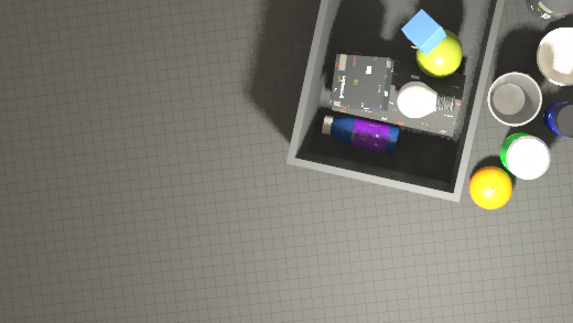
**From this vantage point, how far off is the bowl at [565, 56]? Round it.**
1.5 m.

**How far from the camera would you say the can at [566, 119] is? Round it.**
1.3 m.

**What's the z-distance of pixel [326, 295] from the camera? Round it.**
1.5 m.

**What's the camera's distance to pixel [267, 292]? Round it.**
1.6 m.

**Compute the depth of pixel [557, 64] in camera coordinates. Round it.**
1.5 m.

